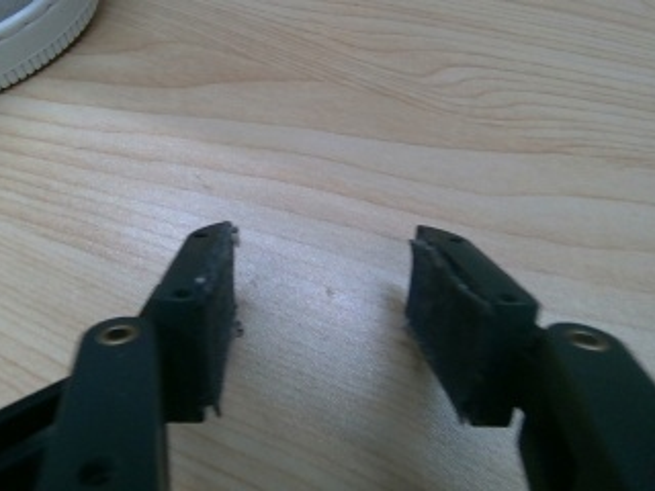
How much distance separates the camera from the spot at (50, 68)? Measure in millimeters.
144 mm
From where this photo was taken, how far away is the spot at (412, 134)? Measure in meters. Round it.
0.14 m
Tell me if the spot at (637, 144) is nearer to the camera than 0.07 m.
No
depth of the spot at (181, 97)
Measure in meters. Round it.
0.14 m
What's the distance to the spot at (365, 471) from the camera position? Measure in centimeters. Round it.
9 cm
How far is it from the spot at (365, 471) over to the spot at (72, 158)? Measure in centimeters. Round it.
12 cm
